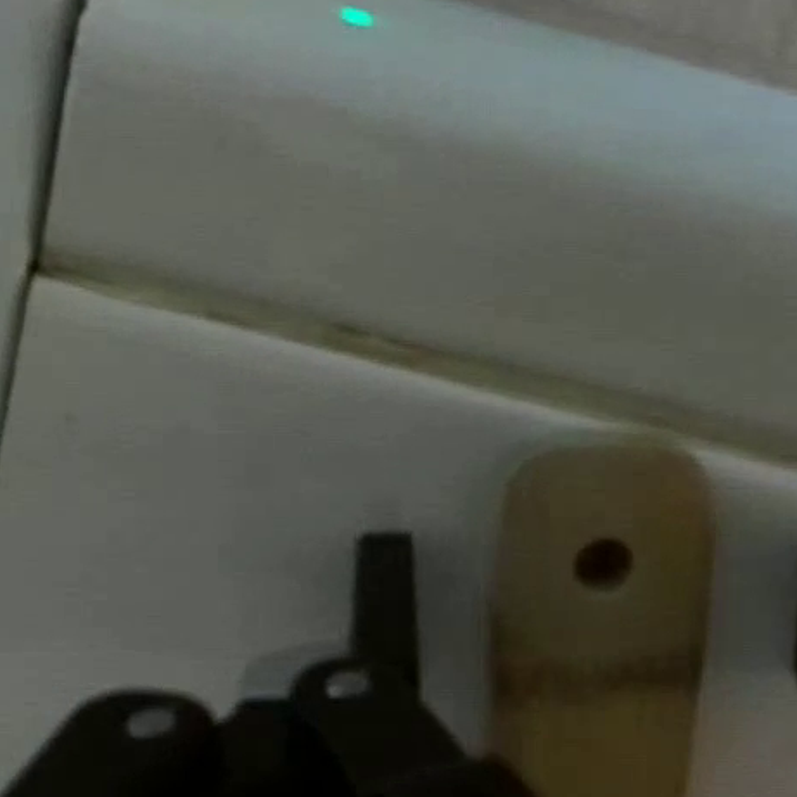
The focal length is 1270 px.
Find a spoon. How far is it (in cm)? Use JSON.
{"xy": [600, 768], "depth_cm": 16.9}
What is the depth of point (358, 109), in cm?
15.2
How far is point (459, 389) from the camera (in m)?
0.163
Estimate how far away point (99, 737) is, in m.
0.114
